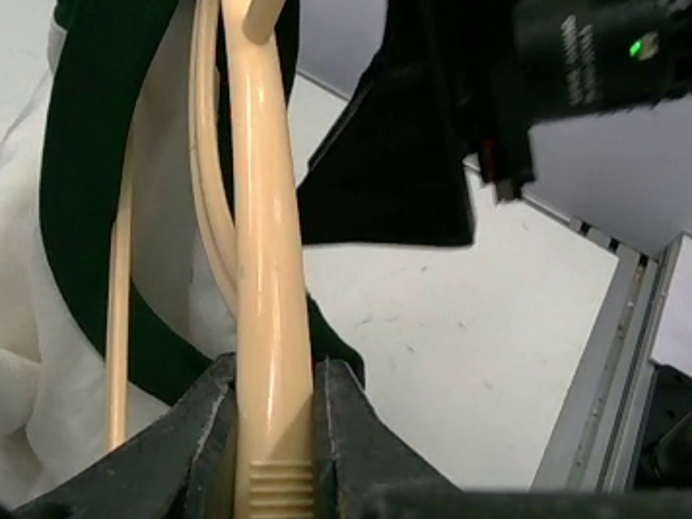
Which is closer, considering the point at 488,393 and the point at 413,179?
the point at 413,179

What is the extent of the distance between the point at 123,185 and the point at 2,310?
0.132 m

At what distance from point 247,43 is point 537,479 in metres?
0.382

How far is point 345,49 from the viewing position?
0.753m

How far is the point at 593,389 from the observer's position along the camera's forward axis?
1.780 ft

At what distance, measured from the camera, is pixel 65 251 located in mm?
231

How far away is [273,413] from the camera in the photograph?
115 mm

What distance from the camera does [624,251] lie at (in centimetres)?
70.7

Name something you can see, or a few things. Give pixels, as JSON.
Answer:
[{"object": "hanger", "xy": [261, 185]}]

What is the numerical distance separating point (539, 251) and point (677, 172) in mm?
160

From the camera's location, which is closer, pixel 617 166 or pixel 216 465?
pixel 216 465

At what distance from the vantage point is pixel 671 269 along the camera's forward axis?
26.57 inches

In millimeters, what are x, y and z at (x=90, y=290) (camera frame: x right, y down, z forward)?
(-81, 10, 238)

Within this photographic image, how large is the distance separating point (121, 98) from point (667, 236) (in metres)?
0.627

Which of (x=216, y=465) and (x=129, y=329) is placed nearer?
(x=216, y=465)

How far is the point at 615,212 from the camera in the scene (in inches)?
28.61

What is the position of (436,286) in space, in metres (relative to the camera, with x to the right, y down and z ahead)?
(0.066, 0.020, 0.563)

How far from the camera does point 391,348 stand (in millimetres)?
503
